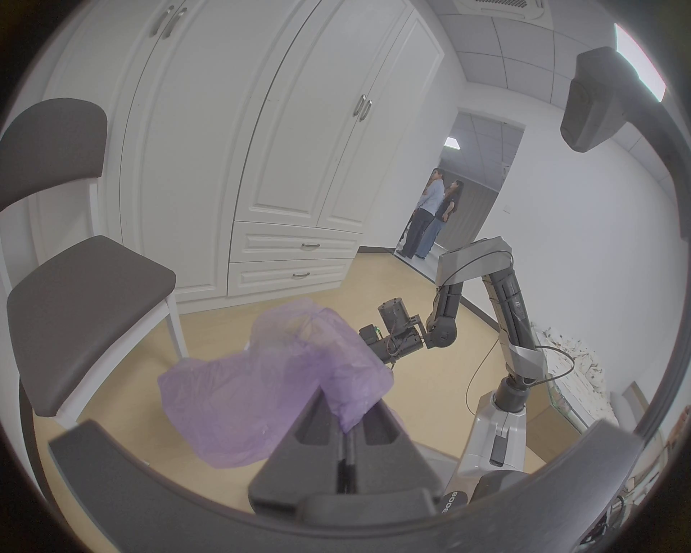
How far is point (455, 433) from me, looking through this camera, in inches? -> Its depth is about 25.2 inches.
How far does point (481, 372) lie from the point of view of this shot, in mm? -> The camera is 1099 millimetres from point (481, 372).
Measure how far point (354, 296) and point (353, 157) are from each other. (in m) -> I'd say 0.918 metres.
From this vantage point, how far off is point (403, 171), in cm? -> Point (403, 171) sits about 191.8 centimetres away.
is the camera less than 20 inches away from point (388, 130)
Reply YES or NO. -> NO
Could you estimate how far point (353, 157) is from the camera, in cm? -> Looks like 79.2 centimetres.
